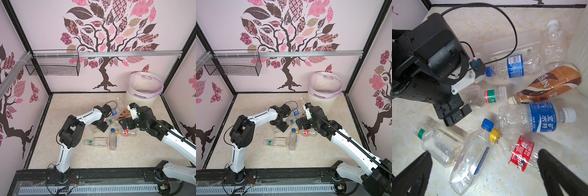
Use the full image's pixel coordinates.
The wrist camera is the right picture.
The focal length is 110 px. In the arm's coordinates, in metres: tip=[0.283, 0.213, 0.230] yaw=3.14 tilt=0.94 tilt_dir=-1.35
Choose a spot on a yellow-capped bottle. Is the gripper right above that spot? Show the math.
Yellow-capped bottle: pixel (518, 152)
Where the gripper would land: (505, 150)
Gap right in the picture: about 0.027 m
Gap up in the picture: about -0.004 m
Picture right, in the arm's axes = (cos(yaw), sin(yaw)) = (cos(3.14), sin(3.14)) = (-1.000, 0.002)
Picture up, in the arm's axes = (-sin(yaw), cos(yaw)) = (-0.002, -1.000)
Move = gap right * picture right + gap up * picture up = 0.027 * (-1.000, 0.002) + (-0.004) * (-0.002, -1.000) = (-0.027, 0.004) m
Target = tip + move = (0.283, 0.213) + (-0.027, 0.004) = (0.256, 0.217) m
Length of the move = sqrt((-0.027)^2 + 0.004^2) = 0.027 m
Lined up (within 0.02 m)? 0.027 >= 0.02, so no
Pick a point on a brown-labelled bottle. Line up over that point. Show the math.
Brown-labelled bottle: pixel (549, 85)
Where the gripper would land: (505, 150)
Gap right in the picture: about 0.113 m
Gap up in the picture: about 0.126 m
Picture right, in the arm's axes = (cos(yaw), sin(yaw)) = (cos(3.14), sin(3.14)) = (-1.000, 0.002)
Picture up, in the arm's axes = (-sin(yaw), cos(yaw)) = (-0.002, -1.000)
Move = gap right * picture right + gap up * picture up = 0.113 * (-1.000, 0.002) + 0.126 * (-0.002, -1.000) = (-0.113, -0.126) m
Target = tip + move = (0.283, 0.213) + (-0.113, -0.126) = (0.170, 0.087) m
Length of the move = sqrt((-0.113)^2 + (-0.126)^2) = 0.169 m
Lined up before moving (within 0.02 m)? 0.169 >= 0.02, so no
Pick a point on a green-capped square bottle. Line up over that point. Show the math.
Green-capped square bottle: pixel (440, 146)
Where the gripper would land: (505, 150)
Gap right in the picture: about -0.164 m
Gap up in the picture: about 0.011 m
Picture right, in the arm's axes = (cos(yaw), sin(yaw)) = (cos(3.14), sin(3.14)) = (-1.000, 0.002)
Picture up, in the arm's axes = (-sin(yaw), cos(yaw)) = (-0.002, -1.000)
Move = gap right * picture right + gap up * picture up = -0.164 * (-1.000, 0.002) + 0.011 * (-0.002, -1.000) = (0.164, -0.011) m
Target = tip + move = (0.283, 0.213) + (0.164, -0.011) = (0.447, 0.202) m
Length of the move = sqrt(0.164^2 + (-0.011)^2) = 0.164 m
Lined up before moving (within 0.02 m)? 0.164 >= 0.02, so no
